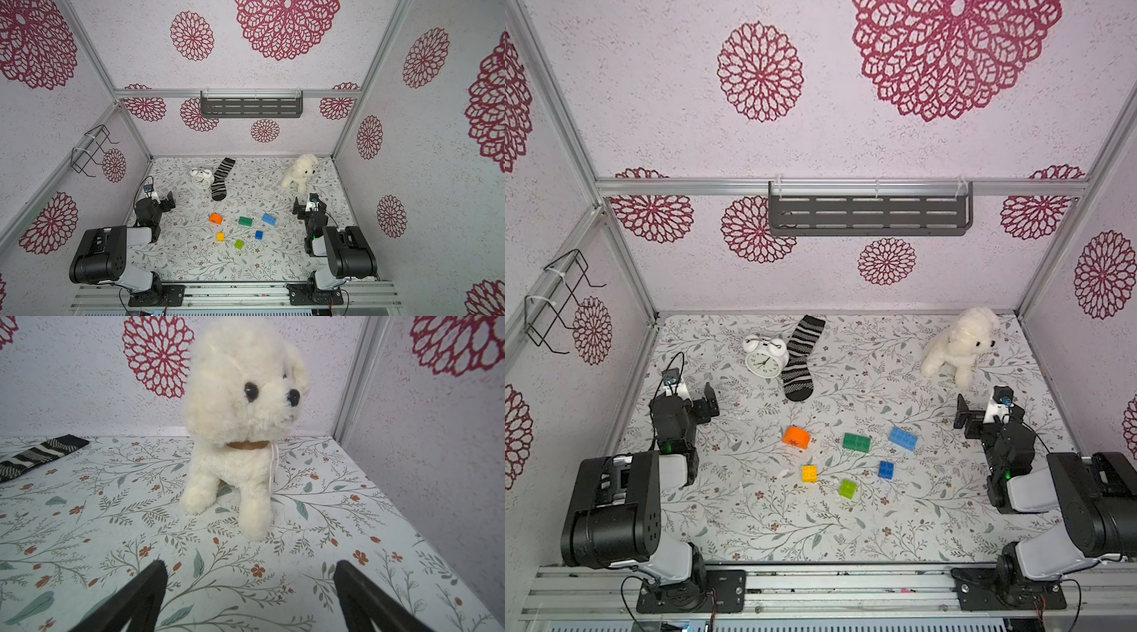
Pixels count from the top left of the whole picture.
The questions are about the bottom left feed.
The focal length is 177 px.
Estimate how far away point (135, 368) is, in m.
0.418
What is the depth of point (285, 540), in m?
0.234
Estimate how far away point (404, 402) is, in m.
0.333
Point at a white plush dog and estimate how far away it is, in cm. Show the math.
Position in the image: (240, 425)
Edge pixels: (183, 408), (283, 436)
Span in pixels = sqrt((283 - 183)^2 + (436 - 408)^2) = 104 px
True span ≈ 9.7 cm
Depth = focal length * true span / span in pixels = 177 * 9.7 / 104 = 16.5 cm
